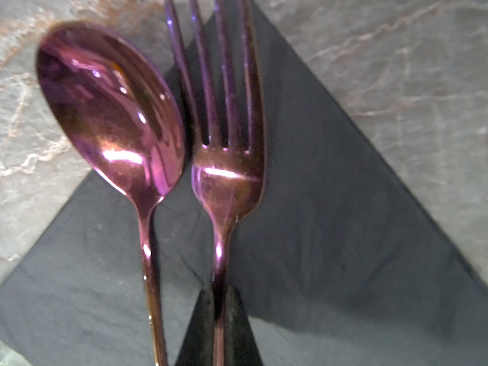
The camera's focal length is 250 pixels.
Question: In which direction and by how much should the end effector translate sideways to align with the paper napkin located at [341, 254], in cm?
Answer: Best guess: 4.1 centimetres right.

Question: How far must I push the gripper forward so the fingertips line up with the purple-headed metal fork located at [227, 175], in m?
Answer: About 0.005 metres, forward only.

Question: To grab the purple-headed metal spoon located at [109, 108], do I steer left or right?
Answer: left

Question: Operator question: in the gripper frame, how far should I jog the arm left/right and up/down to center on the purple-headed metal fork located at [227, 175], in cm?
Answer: Move 0.4 centimetres right and 4.8 centimetres up.

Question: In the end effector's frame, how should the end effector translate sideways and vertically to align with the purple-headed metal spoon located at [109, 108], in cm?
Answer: Shift 2.8 centimetres left and 6.8 centimetres up.

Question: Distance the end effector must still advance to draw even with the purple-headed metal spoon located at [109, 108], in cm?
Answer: Around 0.6 centimetres to go.

